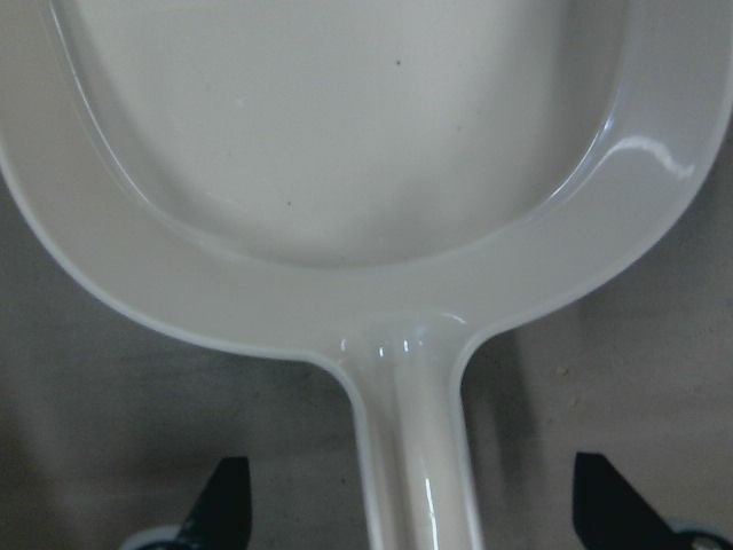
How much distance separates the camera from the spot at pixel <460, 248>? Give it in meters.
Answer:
I'd estimate 0.205 meters.
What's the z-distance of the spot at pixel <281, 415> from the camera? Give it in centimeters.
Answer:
Somewhere near 21.8 centimeters.
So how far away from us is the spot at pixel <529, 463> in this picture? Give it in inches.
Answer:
It's about 8.7 inches away.
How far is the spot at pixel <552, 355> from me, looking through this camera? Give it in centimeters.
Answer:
The camera is 21.4 centimeters from the spot at pixel <552, 355>.
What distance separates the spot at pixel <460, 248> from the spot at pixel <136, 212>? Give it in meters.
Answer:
Estimated: 0.124 meters.
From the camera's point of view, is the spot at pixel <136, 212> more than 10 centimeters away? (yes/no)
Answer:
yes
